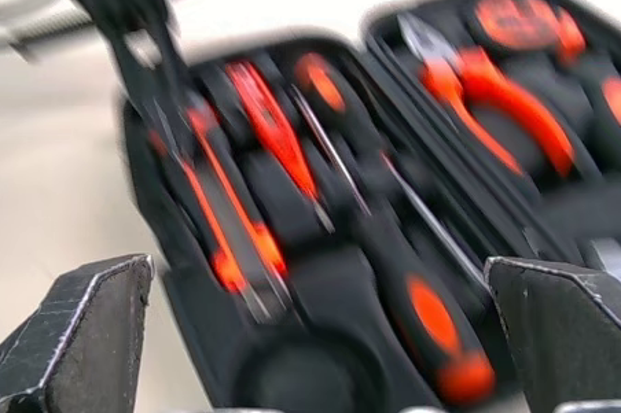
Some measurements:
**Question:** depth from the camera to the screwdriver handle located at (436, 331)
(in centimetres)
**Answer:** 21 centimetres.

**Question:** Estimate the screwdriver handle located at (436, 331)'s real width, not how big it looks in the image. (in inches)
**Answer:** 1 inch.

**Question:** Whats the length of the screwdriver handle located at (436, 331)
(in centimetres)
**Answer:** 9 centimetres.

